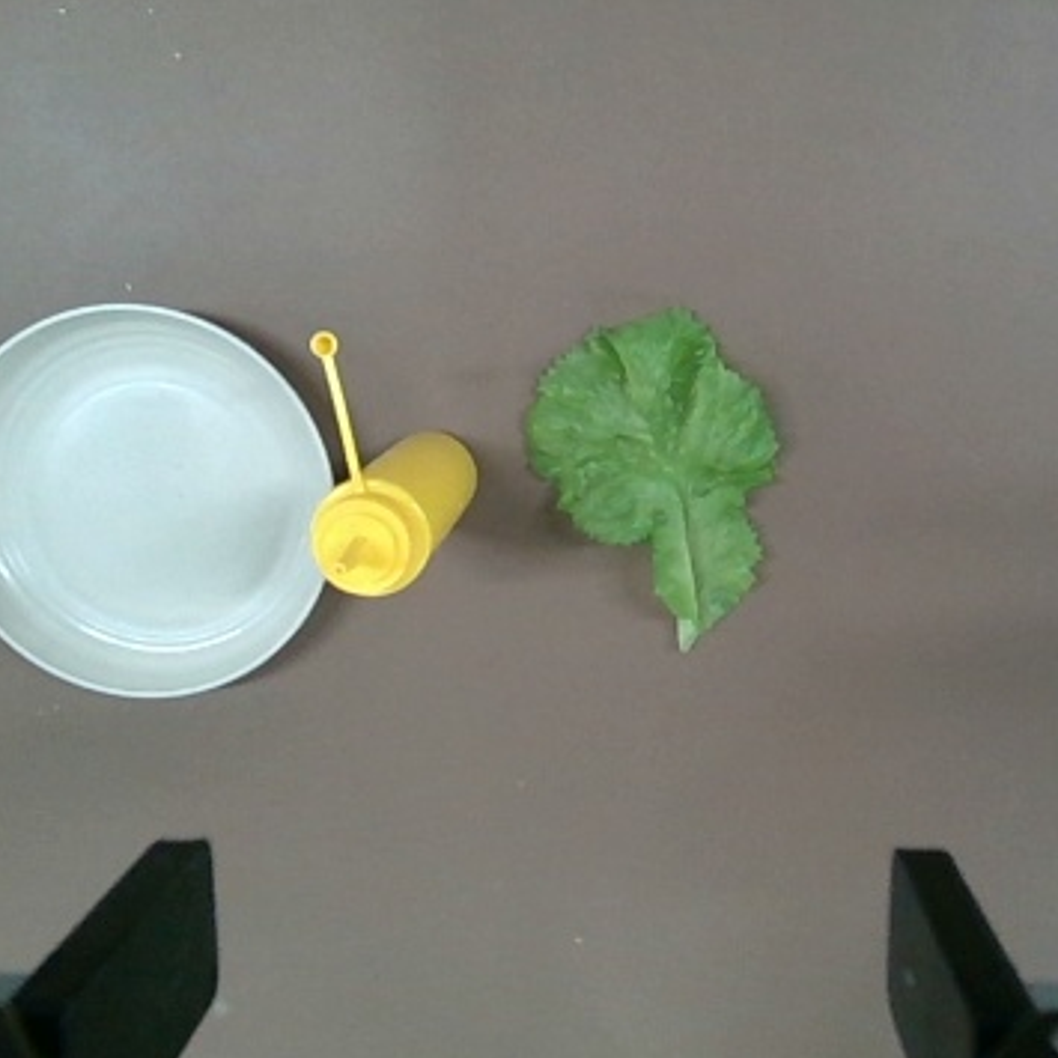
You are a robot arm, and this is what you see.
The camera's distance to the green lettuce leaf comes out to 56.6 cm.
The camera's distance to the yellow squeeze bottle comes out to 43.7 cm.
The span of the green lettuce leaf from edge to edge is 14.0 cm.
